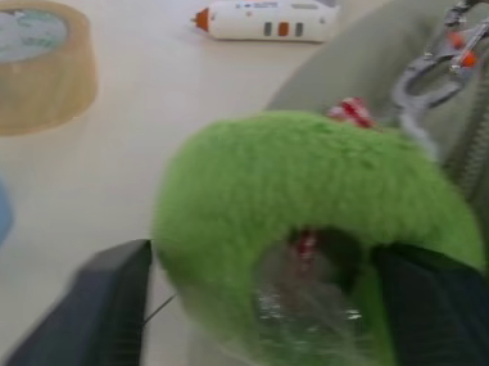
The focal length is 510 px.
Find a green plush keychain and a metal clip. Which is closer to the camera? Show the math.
Green plush keychain: pixel (265, 177), depth ≈ 9.3 cm
Metal clip: pixel (456, 43), depth ≈ 11.5 cm
Depths: 9.3 < 11.5
Answer: green plush keychain
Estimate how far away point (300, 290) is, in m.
0.11
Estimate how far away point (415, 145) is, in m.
0.10
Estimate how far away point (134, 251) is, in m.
0.10
